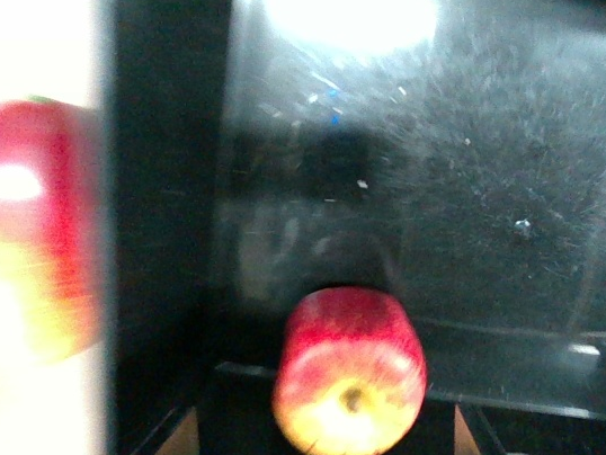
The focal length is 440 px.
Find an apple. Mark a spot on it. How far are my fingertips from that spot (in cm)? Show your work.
Where the fingertips would meet: at (328, 415), depth ≈ 16.4 cm
Apple: at (350, 381), depth ≈ 18.4 cm
Ahead = object depth - fingertip depth = 18.4 - 16.4 = 2.0 cm
Right of the fingertips ≈ 0.8 cm
Down from the fingertips ≈ -0.7 cm
Straight-line distance = √(ahead² + right² + down²) = √(2.0² + 0.8² + (-0.7)²) = 2.3 cm
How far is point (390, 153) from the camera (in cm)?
20.8
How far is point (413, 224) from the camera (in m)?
0.222
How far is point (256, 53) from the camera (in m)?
0.190
